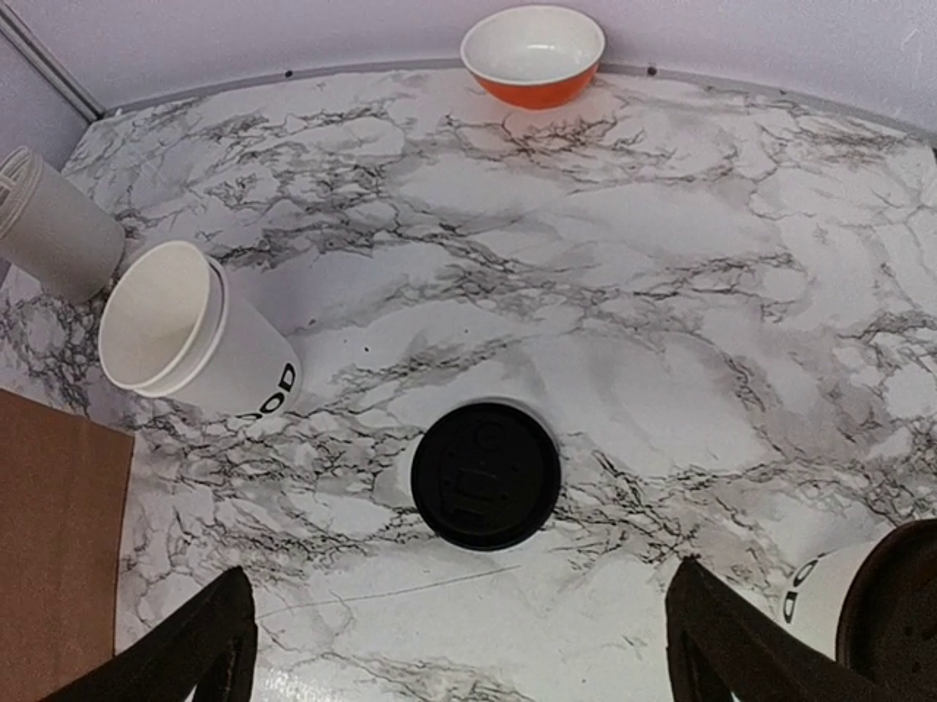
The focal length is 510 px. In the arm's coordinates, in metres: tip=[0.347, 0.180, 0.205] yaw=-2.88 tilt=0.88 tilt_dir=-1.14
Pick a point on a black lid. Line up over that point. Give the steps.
Black lid: pixel (486, 464)
Spot straight below the gripper: (530, 569)
Error right in the image ≈ -0.022 m
Error up in the image ≈ 0.062 m
Image right, in the arm's axes = (cos(yaw), sin(yaw)) = (cos(-2.88), sin(-2.88)) = (-0.966, -0.259)
Image up, in the arm's axes = (-sin(yaw), cos(yaw)) = (0.259, -0.966)
Move = error right × image right + error up × image up = -0.022 × (-0.966, -0.259) + 0.062 × (0.259, -0.966) = (0.037, -0.054) m
New position = tip + move = (0.347, 0.180) + (0.037, -0.054) = (0.384, 0.126) m
Length of the move = √(0.037² + (-0.054)²) = 0.065 m
Lined up already (within 0.02 m)? 0.065 ≥ 0.02, so no
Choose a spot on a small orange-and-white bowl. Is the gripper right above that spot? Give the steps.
Small orange-and-white bowl: pixel (532, 54)
Spot straight below the gripper: (530, 569)
Error right in the image ≈ 0.037 m
Error up in the image ≈ 0.401 m
Image right, in the arm's axes = (cos(yaw), sin(yaw)) = (cos(-2.88), sin(-2.88)) = (-0.966, -0.259)
Image up, in the arm's axes = (-sin(yaw), cos(yaw)) = (0.259, -0.966)
Move = error right × image right + error up × image up = 0.037 × (-0.966, -0.259) + 0.401 × (0.259, -0.966) = (0.068, -0.397) m
New position = tip + move = (0.347, 0.180) + (0.068, -0.397) = (0.415, -0.217) m
Length of the move = √(0.068² + (-0.397)²) = 0.403 m
Lined up (within 0.02 m)? 0.403 ≥ 0.02, so no
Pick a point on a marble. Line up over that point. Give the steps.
Marble: pixel (681, 269)
Spot straight below the gripper: (530, 569)
Error right in the image ≈ 0.115 m
Error up in the image ≈ 0.182 m
Image right, in the arm's axes = (cos(yaw), sin(yaw)) = (cos(-2.88), sin(-2.88)) = (-0.966, -0.259)
Image up, in the arm's axes = (-sin(yaw), cos(yaw)) = (0.259, -0.966)
Move = error right × image right + error up × image up = 0.115 × (-0.966, -0.259) + 0.182 × (0.259, -0.966) = (-0.064, -0.206) m
New position = tip + move = (0.347, 0.180) + (-0.064, -0.206) = (0.283, -0.026) m
Length of the move = √((-0.064)² + (-0.206)²) = 0.216 m
Lined up already (within 0.02 m)? 0.216 ≥ 0.02, so no
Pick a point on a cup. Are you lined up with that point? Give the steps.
Cup: pixel (210, 340)
Spot straight below the gripper: (530, 569)
Error right in the image ≈ -0.145 m
Error up in the image ≈ 0.109 m
Image right, in the arm's axes = (cos(yaw), sin(yaw)) = (cos(-2.88), sin(-2.88)) = (-0.966, -0.259)
Image up, in the arm's axes = (-sin(yaw), cos(yaw)) = (0.259, -0.966)
Move = error right × image right + error up × image up = -0.145 × (-0.966, -0.259) + 0.109 × (0.259, -0.966) = (0.168, -0.068) m
New position = tip + move = (0.347, 0.180) + (0.168, -0.068) = (0.515, 0.112) m
Length of the move = √(0.168² + (-0.068)²) = 0.181 m
Lined up (within 0.02 m)? 0.181 ≥ 0.02, so no
